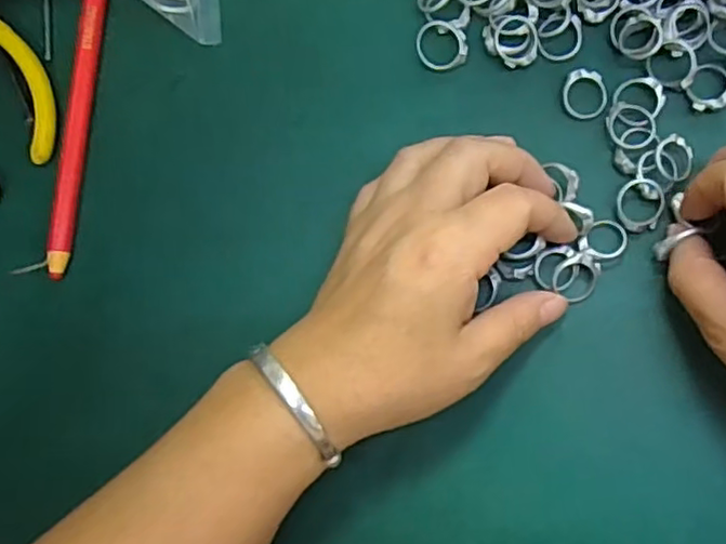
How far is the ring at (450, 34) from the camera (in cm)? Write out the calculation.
Opposite edges: (415, 46), (468, 46)
Physical span ≈ 2.4 cm
Span in the image = 468 − 415 = 53 px
Focal length ≈ 690 px
Depth = focal length × physical span ÷ span in the image = 690 × 2.4 ÷ 53 = 31.2 cm
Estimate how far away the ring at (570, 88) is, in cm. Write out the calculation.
Opposite edges: (583, 68), (583, 120)
Physical span ≈ 2.3 cm
Span in the image = 120 − 68 = 52 px
Depth = focal length × physical span ÷ span in the image = 690 × 2.3 ÷ 52 = 30.5 cm
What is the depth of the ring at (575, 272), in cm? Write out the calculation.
Opposite edges: (577, 251), (577, 303)
Physical span ≈ 2.2 cm
Span in the image = 303 − 251 = 52 px
Depth = focal length × physical span ÷ span in the image = 690 × 2.2 ÷ 52 = 29.2 cm
